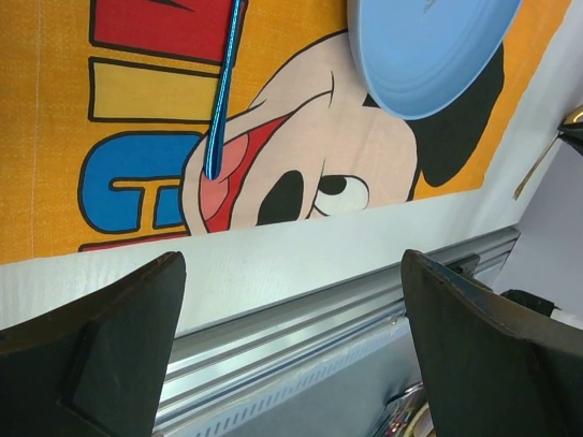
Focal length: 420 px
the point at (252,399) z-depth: 42.2 centimeters.
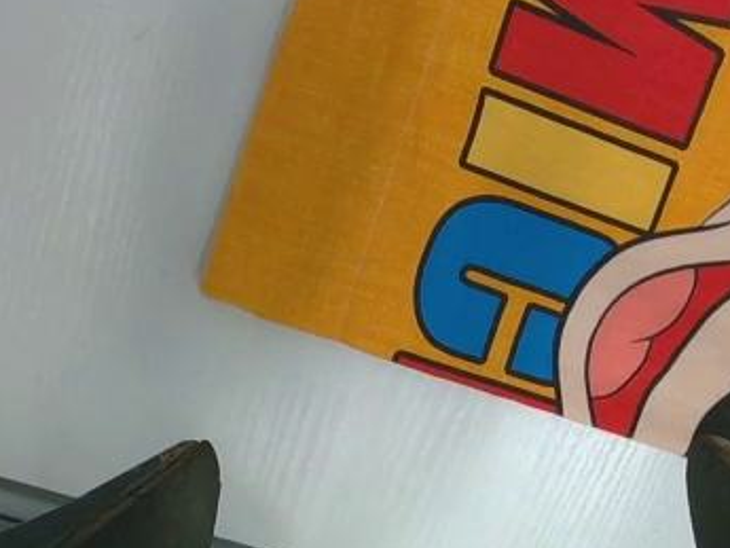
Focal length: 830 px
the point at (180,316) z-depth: 28.9 centimeters.
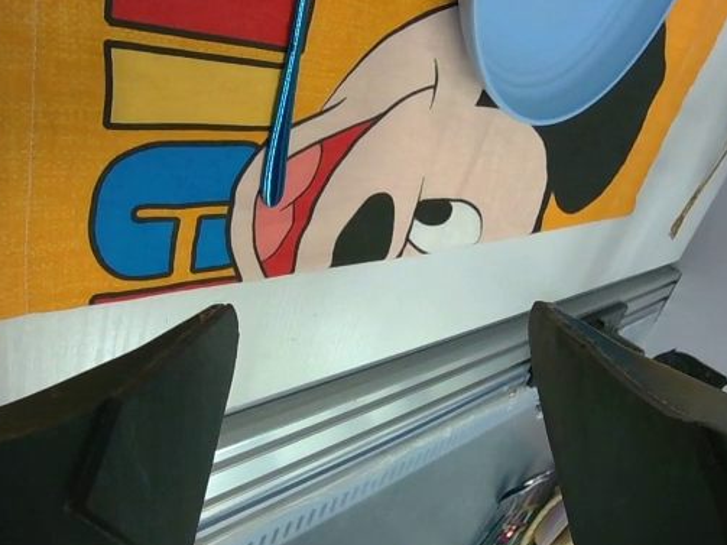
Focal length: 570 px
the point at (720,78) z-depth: 53.0 centimeters.
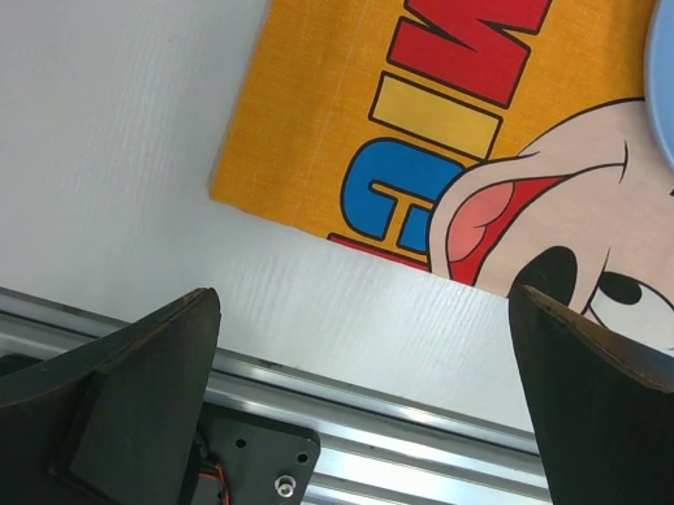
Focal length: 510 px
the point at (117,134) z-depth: 27.0 centimeters.
